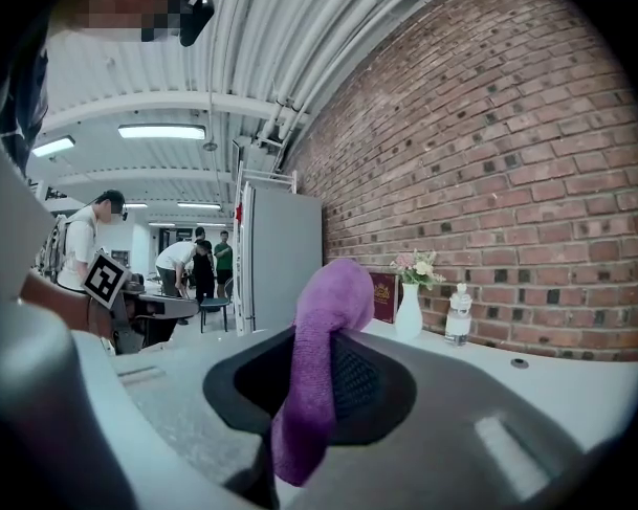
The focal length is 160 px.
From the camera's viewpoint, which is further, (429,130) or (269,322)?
(269,322)

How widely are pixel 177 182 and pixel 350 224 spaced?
4175 millimetres

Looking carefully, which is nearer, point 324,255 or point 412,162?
point 412,162

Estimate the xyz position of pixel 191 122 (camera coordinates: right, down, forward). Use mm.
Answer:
(-1722, -1788, 1358)

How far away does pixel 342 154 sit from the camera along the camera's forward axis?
1.02m

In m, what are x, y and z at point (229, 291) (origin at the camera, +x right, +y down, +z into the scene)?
(-1.234, 0.519, 2.005)

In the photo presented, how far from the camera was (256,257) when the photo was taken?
3.015 feet

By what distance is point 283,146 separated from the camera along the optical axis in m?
1.75

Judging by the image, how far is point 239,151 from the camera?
186.6cm

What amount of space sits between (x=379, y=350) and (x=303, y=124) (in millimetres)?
2264

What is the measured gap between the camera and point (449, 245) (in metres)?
0.49

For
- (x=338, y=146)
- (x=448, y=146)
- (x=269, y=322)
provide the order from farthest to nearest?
1. (x=338, y=146)
2. (x=269, y=322)
3. (x=448, y=146)

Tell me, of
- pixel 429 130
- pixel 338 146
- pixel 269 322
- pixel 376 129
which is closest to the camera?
pixel 429 130

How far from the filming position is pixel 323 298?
0.341 feet

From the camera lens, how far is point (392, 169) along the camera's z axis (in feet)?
2.24

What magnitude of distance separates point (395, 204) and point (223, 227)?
13.853ft

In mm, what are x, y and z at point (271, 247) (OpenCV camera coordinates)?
(-296, -45, 968)

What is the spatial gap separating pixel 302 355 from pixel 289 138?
2.56m

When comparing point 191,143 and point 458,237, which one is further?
point 191,143

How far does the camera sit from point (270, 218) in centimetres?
96.8

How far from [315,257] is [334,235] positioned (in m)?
0.21

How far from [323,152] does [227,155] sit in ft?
7.09

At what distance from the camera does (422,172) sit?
552 millimetres
